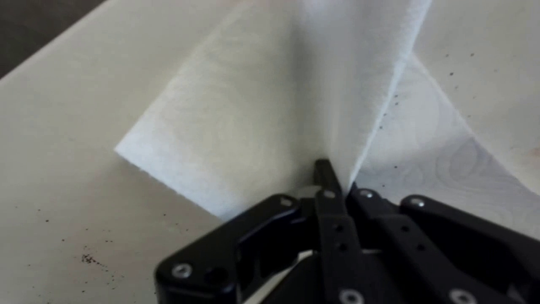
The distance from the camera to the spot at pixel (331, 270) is 77 mm.
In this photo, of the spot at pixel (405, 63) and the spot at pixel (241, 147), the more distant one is the spot at pixel (241, 147).
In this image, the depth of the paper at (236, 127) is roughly 153 mm.
